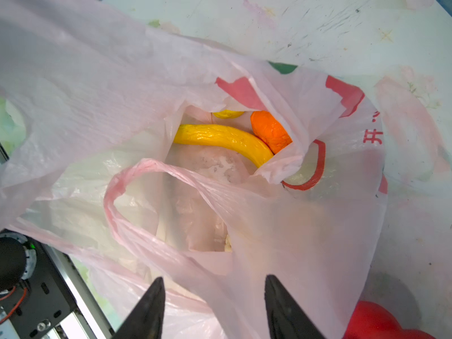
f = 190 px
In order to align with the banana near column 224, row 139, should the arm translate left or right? right
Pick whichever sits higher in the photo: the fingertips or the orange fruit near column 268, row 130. the orange fruit near column 268, row 130
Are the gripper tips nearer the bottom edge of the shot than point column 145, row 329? no
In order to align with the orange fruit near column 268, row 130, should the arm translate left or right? right
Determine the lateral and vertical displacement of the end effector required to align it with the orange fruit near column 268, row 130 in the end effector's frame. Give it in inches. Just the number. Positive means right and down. [3.1, -0.9]
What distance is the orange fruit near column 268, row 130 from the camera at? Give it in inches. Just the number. 10.3
